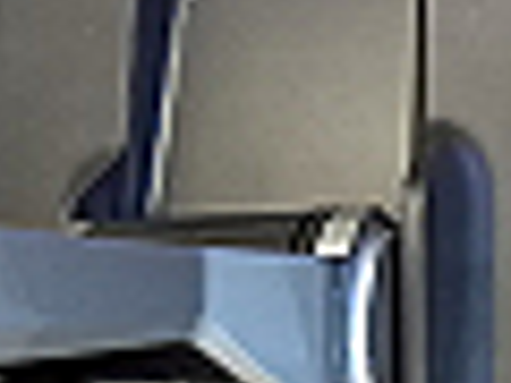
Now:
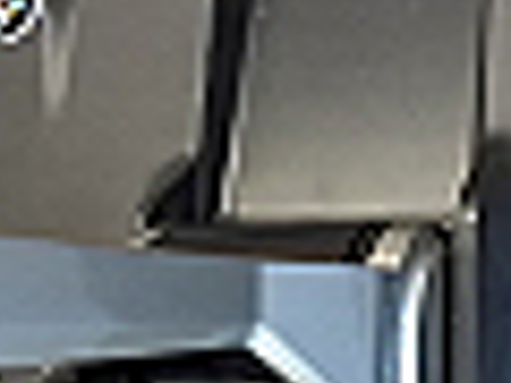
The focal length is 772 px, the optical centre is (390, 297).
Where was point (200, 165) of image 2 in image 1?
[127, 158]
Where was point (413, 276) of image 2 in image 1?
[360, 265]
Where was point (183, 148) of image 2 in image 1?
[108, 140]
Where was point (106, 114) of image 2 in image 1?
[22, 105]
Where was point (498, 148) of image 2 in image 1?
[440, 133]
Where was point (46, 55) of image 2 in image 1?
out of view
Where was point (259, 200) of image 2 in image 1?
[193, 191]
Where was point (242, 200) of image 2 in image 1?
[175, 192]
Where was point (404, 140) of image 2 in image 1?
[342, 128]
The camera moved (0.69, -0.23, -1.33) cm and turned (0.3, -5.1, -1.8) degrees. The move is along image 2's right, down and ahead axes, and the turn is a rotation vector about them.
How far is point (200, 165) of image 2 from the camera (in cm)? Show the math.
In image 1: (127, 158)
Lens distortion: small
Without the rotation = (127, 158) rotated by (-0.3, 5.1, 1.8) degrees = (206, 159)
Disparity in x = 206 − 200 = 6 px, too small to triangulate
Estimated depth ≈ 50.5 cm
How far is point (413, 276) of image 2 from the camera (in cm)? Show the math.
In image 1: (360, 265)
Lens distortion: small
Without the rotation = (360, 265) rotated by (-0.3, 5.1, 1.8) degrees = (430, 269)
Disparity in x = 430 − 413 = 17 px
Pixels from centre = 430 − 390 = 40 px
Depth = (focal length × move right − pixels from centre × move ahead) / disparity = (772 × 0.69 − 40 × (-1.33)) / 17 = (532.68 − (-53.2)) / 17 = 585.88 / 17 = 34.5 cm
